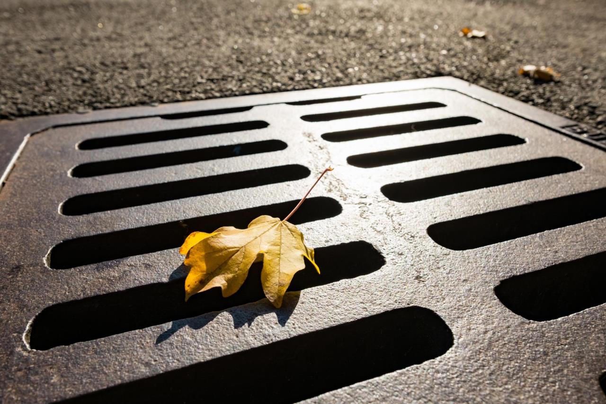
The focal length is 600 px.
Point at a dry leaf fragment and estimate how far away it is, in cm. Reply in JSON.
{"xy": [245, 250], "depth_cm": 25.9}
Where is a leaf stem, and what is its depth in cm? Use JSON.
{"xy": [307, 193], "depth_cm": 29.9}
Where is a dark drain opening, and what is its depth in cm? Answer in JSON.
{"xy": [175, 304], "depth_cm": 26.3}
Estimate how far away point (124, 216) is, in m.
0.296
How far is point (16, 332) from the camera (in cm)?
22.8
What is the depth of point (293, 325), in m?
0.229
